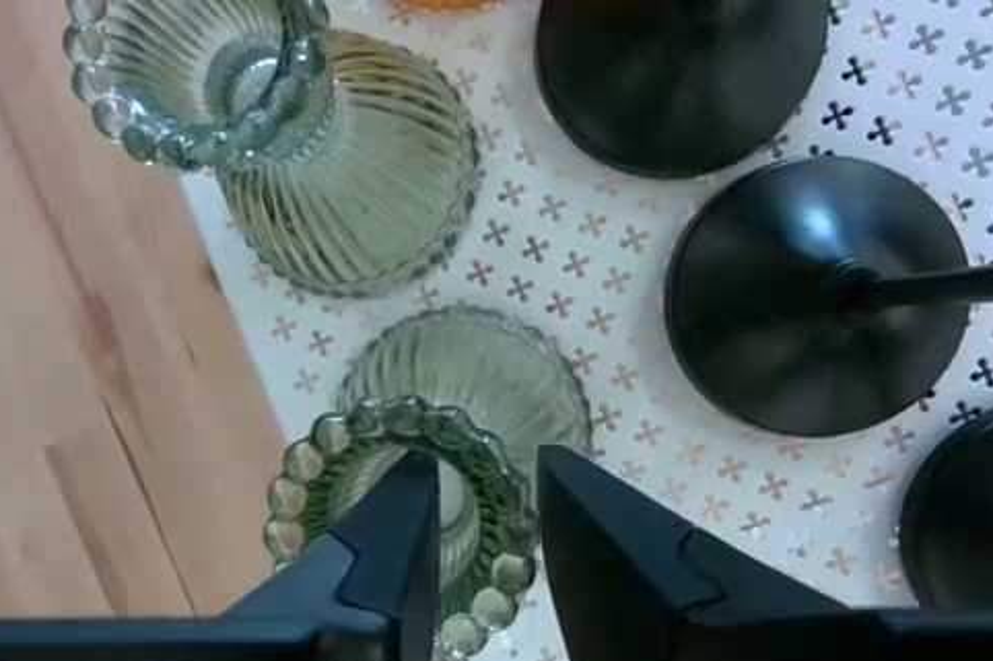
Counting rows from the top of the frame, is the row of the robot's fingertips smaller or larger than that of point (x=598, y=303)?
Larger
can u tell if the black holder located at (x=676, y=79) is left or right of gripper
Right
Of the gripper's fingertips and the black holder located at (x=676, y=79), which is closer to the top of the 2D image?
The black holder located at (x=676, y=79)
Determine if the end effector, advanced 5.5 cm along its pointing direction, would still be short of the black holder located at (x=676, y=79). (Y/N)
Y
